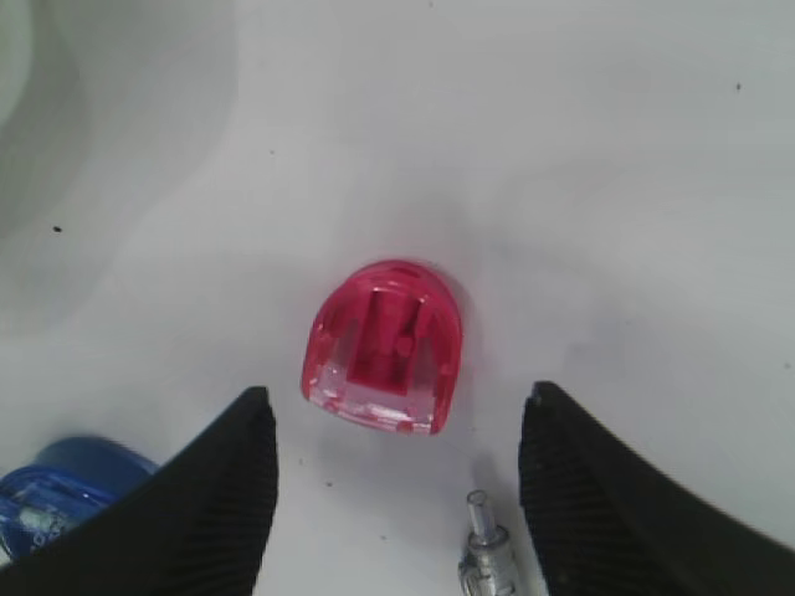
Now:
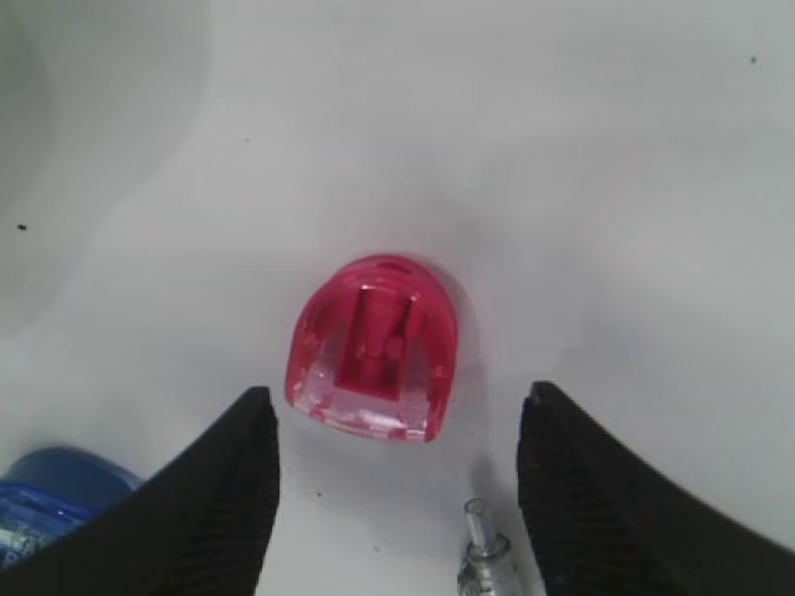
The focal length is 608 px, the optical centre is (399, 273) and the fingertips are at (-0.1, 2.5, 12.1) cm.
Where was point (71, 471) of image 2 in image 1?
[96, 458]
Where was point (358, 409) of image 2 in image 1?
[368, 402]
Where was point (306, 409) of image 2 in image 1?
[320, 402]
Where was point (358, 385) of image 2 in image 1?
[369, 380]
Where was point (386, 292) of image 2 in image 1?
[397, 294]
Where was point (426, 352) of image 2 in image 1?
[433, 350]
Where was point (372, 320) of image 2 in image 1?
[383, 320]
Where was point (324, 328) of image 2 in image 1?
[339, 327]
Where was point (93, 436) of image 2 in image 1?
[117, 426]
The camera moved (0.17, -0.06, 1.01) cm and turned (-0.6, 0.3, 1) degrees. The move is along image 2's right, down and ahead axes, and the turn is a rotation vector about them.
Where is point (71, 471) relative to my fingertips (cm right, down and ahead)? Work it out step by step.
Same point in image 1: (96, 458)
Lens distortion: small
With the camera's turn undone = (96, 458) rotated by (0.6, -0.3, -1) degrees = (96, 457)
Parallax in x = 96 - 71 = 25 px
Pixels from centre = 96 - 399 = -303 px
Depth = (focal length * move right - pixels from centre * move ahead) / parallax = (608 * 0.17 - (-303) * 1.01) / 25 = (103.36 - (-306.03)) / 25 = 409.39 / 25 = 16.4 cm
Right of the camera = (x - centre x) * depth / focal length = (71 - 399) * 16.4 / 608 = -8.8 cm
Down from the camera = (y - centre y) * depth / focal length = (471 - 273) * 16.4 / 608 = 5.3 cm
From the fingertips = (right, down, depth) - fingertips = (-8.8, 5.3, 16.4) - (-0.1, 2.5, 12.1) = (-8.7, 2.8, 4.3) cm
Between the fingers? no
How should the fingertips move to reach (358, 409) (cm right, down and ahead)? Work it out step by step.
Same point in image 1: (368, 402)
Lens distortion: small, but the parallax is too slight for a reliable depth
Estimated depth ~ 13.6 cm
Right of the camera = (x - centre x) * depth / focal length = (358 - 399) * 13.6 / 608 = -0.9 cm
Down from the camera = (y - centre y) * depth / focal length = (409 - 273) * 13.6 / 608 = 3.0 cm
From the fingertips = (right, down, depth) - fingertips = (-0.9, 3.0, 13.6) - (-0.1, 2.5, 12.1) = (-0.8, 0.5, 1.5) cm
Between the fingers? maybe
